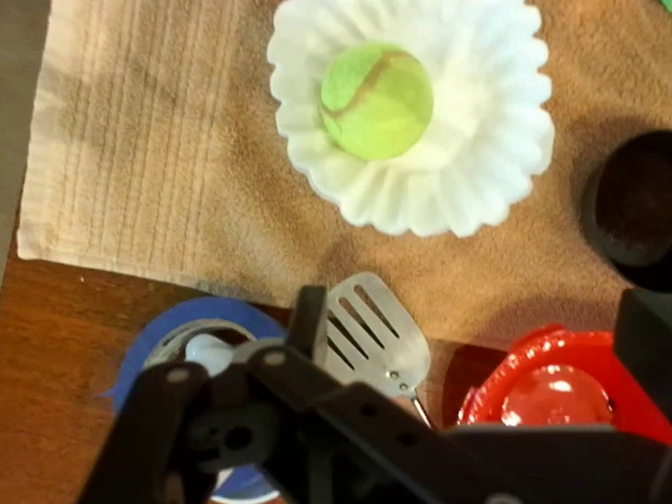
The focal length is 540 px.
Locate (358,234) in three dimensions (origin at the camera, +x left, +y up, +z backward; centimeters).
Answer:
(-1.5, 1.1, -33.9)

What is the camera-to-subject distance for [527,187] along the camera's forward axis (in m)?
0.288

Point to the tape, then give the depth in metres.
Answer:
(138, 353), 0.327 metres

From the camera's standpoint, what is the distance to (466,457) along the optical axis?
7.7 cm

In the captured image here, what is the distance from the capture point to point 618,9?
0.318m

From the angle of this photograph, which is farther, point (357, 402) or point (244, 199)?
point (244, 199)

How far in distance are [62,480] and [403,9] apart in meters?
0.362

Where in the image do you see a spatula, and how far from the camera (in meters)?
(380,336), 0.332 meters

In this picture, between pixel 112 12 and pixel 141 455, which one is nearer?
pixel 141 455

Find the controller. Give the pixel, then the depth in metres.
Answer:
(208, 351), 0.323 metres

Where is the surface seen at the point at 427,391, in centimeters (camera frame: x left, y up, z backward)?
(-6.0, -9.2, -35.0)

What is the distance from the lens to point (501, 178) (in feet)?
0.951

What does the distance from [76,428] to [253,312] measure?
147mm

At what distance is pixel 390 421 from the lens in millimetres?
89

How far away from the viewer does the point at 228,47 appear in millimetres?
332

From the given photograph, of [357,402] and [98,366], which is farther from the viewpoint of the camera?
[98,366]

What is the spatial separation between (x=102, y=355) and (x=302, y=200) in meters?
0.164

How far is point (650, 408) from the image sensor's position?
311mm

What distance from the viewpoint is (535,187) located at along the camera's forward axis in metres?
0.332

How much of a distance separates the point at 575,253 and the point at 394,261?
0.378 ft
